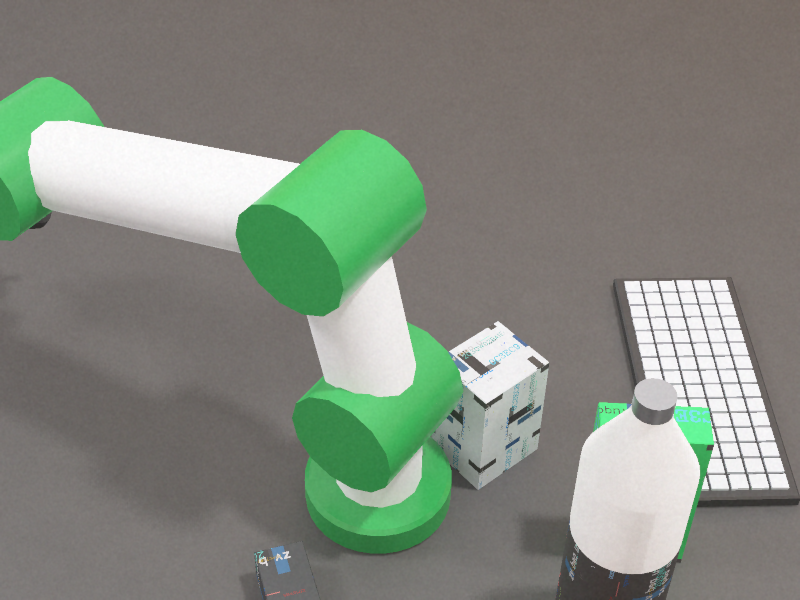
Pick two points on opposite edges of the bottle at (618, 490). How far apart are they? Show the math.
Physical size ≈ 8.4 cm
Edges: (576, 483), (691, 504)
Size in the image = √((691 − 576)² + (504 − 483)²) = 117 px
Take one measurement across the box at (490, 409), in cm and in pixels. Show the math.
Physical size ≈ 15.5 cm
Edges: (475, 487), (507, 329)
Size in the image = √((507 − 475)² + (487 − 329)²) = 161 px
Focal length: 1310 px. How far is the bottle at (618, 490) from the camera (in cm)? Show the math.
Distance from the camera = focal length × physical size ÷ size in the image = 1310 × 8.4 ÷ 117 = 94.1 cm
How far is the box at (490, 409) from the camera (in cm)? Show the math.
Distance from the camera = focal length × physical size ÷ size in the image = 1310 × 15.5 ÷ 161 = 126.1 cm
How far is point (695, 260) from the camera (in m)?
1.480
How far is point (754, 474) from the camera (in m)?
1.242
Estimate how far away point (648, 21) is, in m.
1.831
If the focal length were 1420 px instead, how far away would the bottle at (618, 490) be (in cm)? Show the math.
Distance from the camera = focal length × physical size ÷ size in the image = 1420 × 8.4 ÷ 117 = 101.9 cm
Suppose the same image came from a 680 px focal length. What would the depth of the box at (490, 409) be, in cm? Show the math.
Distance from the camera = focal length × physical size ÷ size in the image = 680 × 15.5 ÷ 161 = 65.5 cm
